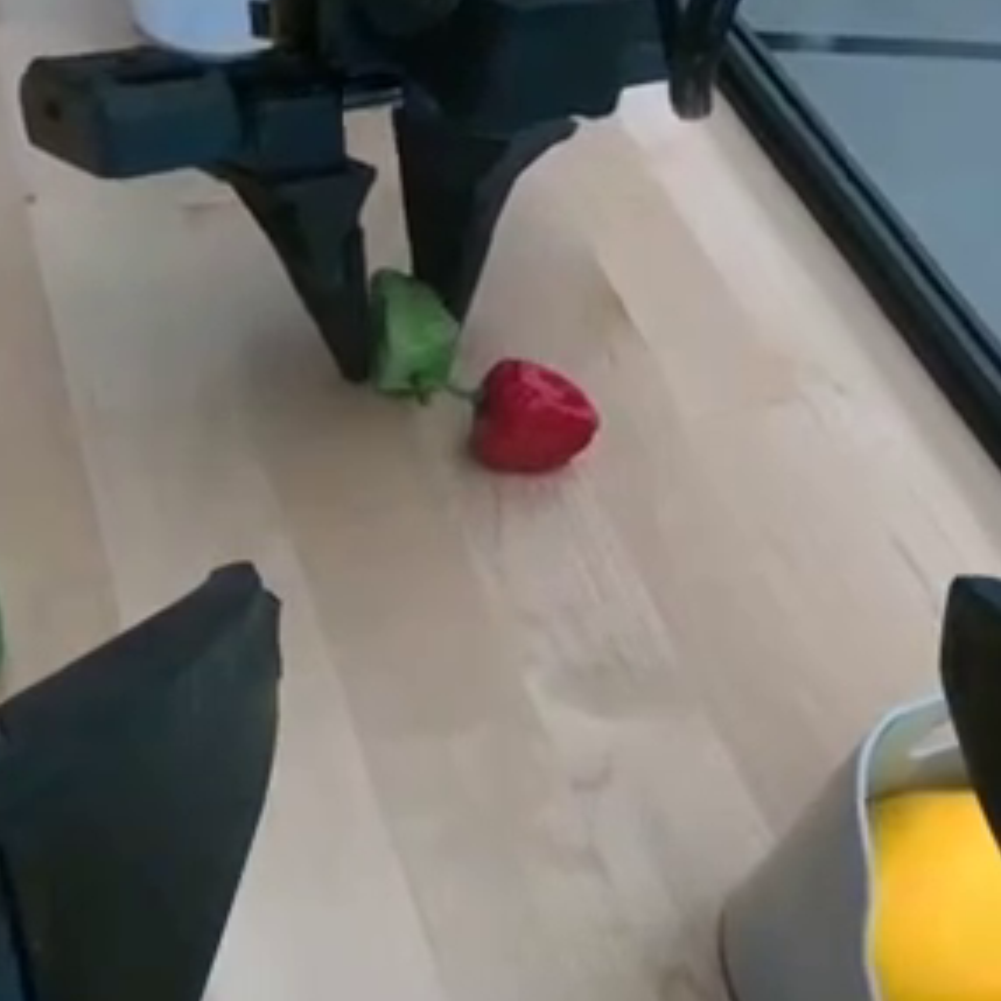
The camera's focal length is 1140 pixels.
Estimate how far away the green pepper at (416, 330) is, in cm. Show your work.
Real size: about 3.6 cm
Opposite edges: (416, 278), (416, 397)
Size in the image = 397 - 278 = 119 px
Distance from the camera = focal length * real size / size in the image = 1140 * 3.6 / 119 = 34.5 cm
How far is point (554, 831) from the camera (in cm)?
27.1
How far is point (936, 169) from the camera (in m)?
2.139
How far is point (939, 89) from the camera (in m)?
2.350
